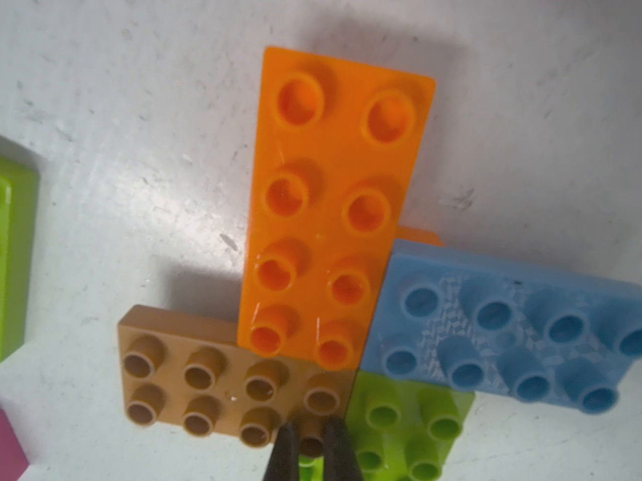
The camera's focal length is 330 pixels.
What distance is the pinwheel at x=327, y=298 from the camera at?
7.9 centimetres
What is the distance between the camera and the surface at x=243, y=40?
7.2 centimetres
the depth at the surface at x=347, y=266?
7.3 centimetres
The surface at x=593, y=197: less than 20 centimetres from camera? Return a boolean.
true
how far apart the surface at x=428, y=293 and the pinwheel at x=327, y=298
2.2 centimetres
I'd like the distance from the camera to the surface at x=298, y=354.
8.5 centimetres
